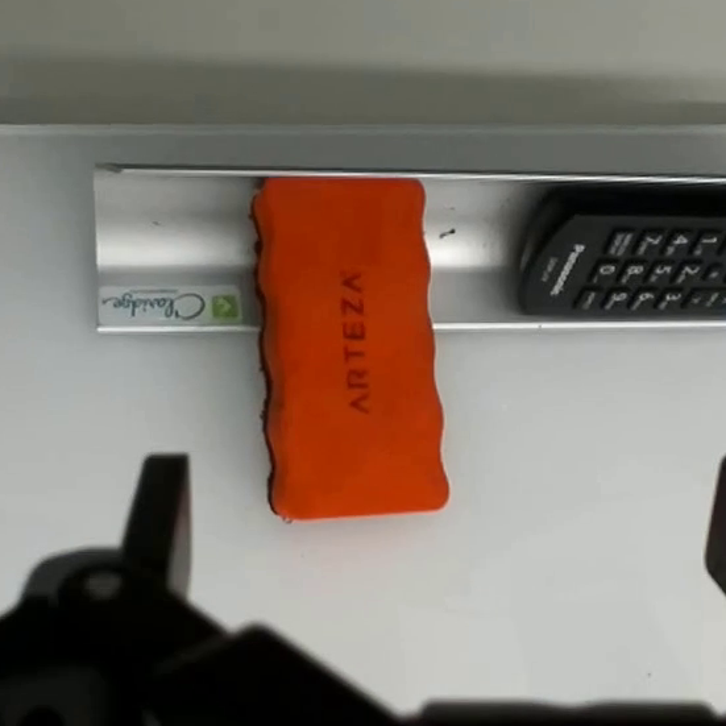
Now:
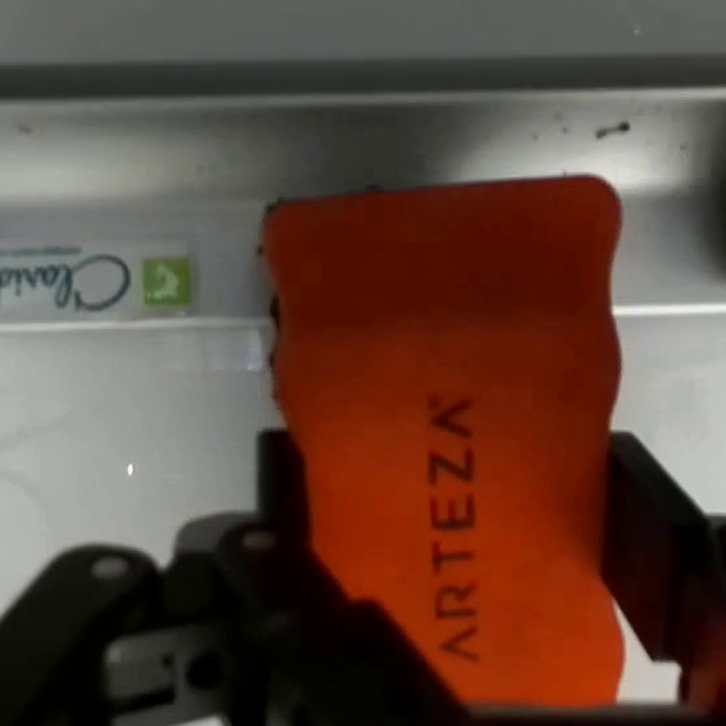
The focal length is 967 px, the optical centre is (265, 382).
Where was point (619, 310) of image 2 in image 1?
[465, 327]
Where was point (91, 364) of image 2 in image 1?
[174, 367]
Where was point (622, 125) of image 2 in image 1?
[451, 230]
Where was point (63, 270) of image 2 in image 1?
[169, 300]
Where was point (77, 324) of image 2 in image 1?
[176, 328]
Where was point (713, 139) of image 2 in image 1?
[503, 237]
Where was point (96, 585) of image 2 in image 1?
on the gripper
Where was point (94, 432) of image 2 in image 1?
[174, 410]
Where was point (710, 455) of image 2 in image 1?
[531, 423]
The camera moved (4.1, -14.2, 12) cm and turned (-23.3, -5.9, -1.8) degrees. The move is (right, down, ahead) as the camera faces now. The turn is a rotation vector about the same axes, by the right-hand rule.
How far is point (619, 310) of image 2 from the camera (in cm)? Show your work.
Same point in image 1: (465, 327)
Lens distortion: small
With the camera's turn undone = (465, 327) rotated by (23.3, 5.9, 1.8) degrees = (612, -101)
Disparity in y = -101 - 310 = -411 px
Pixels from centre = -101 - 382 = -483 px
Depth = (focal length * move down - pixels from centre * move ahead) / disparity = (967 * (-14.2) - (-483) * 12) / (-411) = (-13731.4 - (-5796)) / (-411) = -7935.4 / (-411) = 19.3 cm
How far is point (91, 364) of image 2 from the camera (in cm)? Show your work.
Same point in image 1: (174, 367)
Lens distortion: small
With the camera's turn undone = (174, 367) rotated by (23.3, 5.9, 1.8) degrees = (279, -53)
Disparity in y = -53 - 364 = -417 px
Pixels from centre = -53 - 382 = -435 px
Depth = (focal length * move down - pixels from centre * move ahead) / disparity = (967 * (-14.2) - (-435) * 12) / (-417) = (-13731.4 - (-5220)) / (-417) = -8511.4 / (-417) = 20.4 cm
